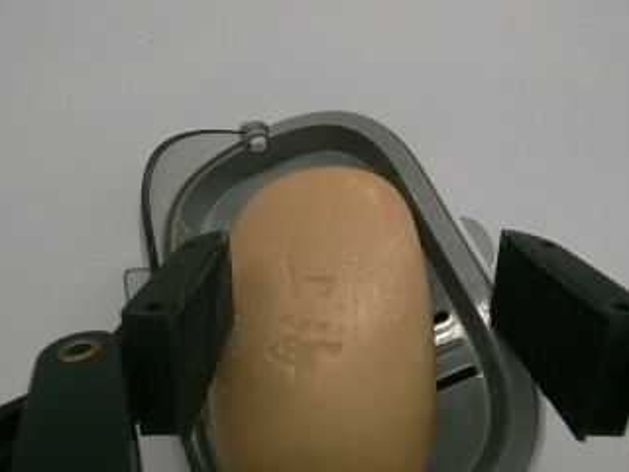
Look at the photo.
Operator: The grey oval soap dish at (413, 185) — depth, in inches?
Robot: about 5 inches
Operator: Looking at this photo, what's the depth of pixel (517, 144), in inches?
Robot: about 8 inches
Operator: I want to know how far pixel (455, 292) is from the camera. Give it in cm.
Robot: about 12 centimetres
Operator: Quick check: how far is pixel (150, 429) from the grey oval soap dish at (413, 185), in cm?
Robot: about 9 centimetres
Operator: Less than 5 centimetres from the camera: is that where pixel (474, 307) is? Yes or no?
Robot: no
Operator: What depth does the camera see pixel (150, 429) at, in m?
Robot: about 0.07 metres
